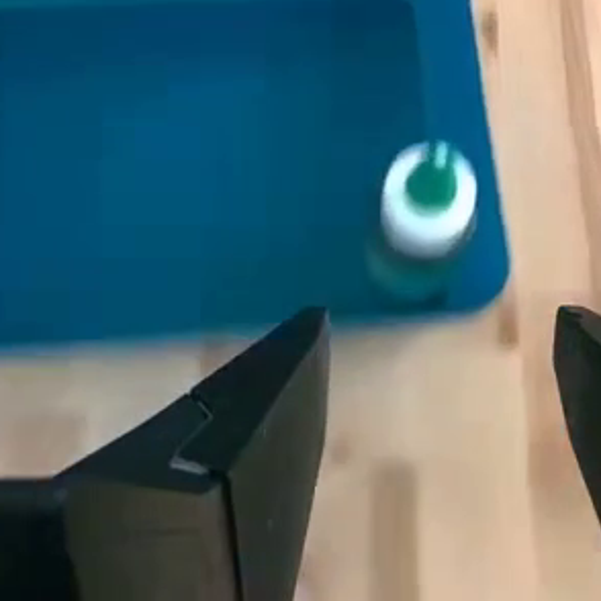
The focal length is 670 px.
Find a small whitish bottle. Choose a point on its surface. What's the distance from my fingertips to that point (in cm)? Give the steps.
Where the fingertips would meet: pixel (457, 345), depth: about 10.9 cm
Small whitish bottle: pixel (430, 185), depth: about 18.6 cm
Ahead = object depth - fingertip depth = 18.6 - 10.9 = 7.7 cm
Right of the fingertips: about 0.0 cm
Down from the fingertips: about -3.1 cm
Distance = sqrt(ahead^2 + right^2 + down^2) = sqrt(7.7^2 + 0.0^2 + (-3.1)^2) = 8.3 cm
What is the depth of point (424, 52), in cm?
31.2
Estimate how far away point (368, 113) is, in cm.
30.5
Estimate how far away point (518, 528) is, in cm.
25.6
